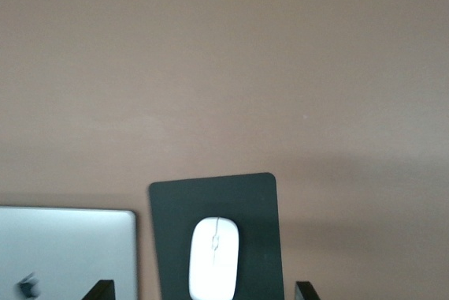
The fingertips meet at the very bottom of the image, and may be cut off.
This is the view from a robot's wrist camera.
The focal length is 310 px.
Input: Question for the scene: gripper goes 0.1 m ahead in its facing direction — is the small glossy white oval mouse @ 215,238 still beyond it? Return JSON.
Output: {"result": true}
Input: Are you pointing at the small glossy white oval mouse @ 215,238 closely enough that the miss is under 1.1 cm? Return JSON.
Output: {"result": false}
